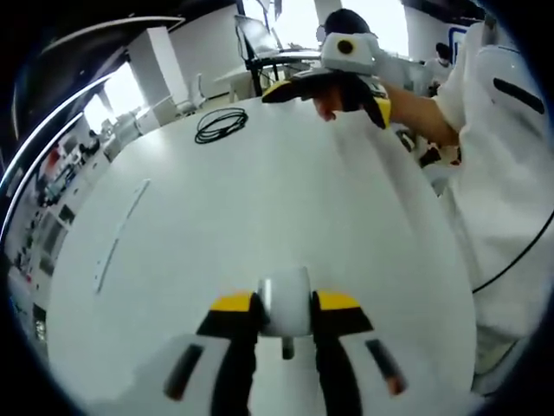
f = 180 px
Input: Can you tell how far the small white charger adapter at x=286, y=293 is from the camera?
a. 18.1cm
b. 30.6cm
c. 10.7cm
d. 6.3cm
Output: c
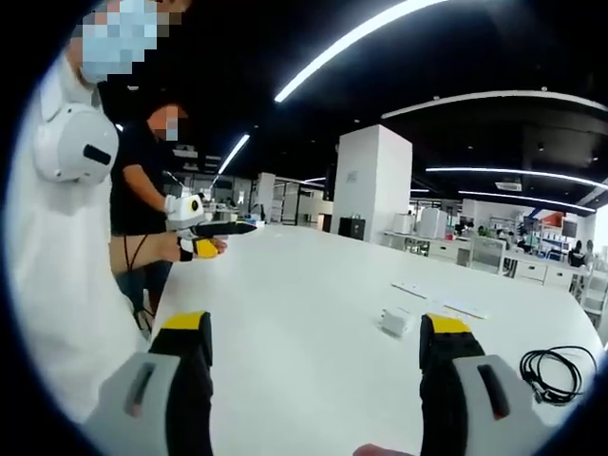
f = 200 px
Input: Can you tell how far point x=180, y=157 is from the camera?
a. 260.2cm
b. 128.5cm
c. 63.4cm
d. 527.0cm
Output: d
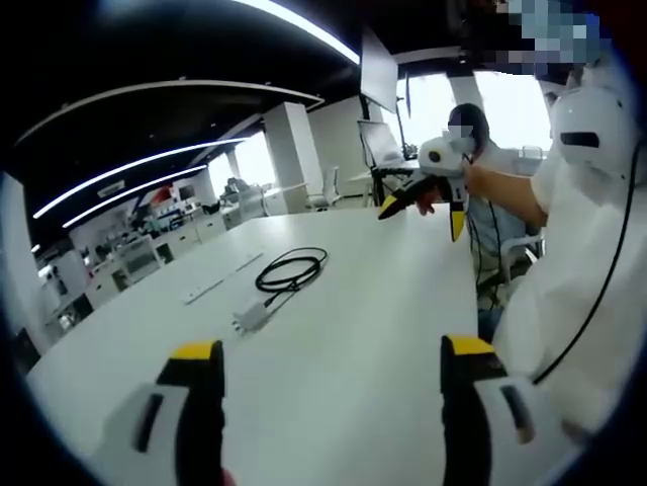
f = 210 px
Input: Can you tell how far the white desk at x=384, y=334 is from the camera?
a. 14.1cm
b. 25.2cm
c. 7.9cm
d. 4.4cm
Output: b
